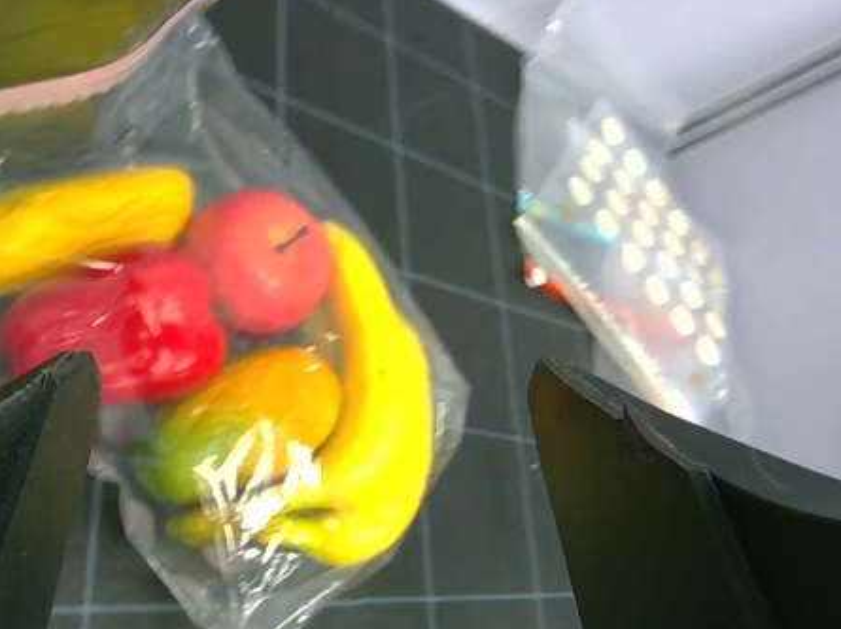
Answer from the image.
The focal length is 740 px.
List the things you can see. Dark gripper jaws, a clear bag holding a banana, a red apple, a red pepper, a mango-like fruit and another yellow item, a clear package with rows of pale dots, and a gridded dark mat.
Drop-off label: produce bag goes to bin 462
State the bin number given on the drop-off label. Bin 462
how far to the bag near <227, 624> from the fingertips Close to 21.1 cm.
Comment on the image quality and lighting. The image is somewhat soft and blurry, with bright glare on the plastic.
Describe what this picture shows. A gripper's dark jaws frame a clear plastic bag of colourful fruit and vegetables on a dark surface with a light grid, with another clear plastic package near a pale wall.
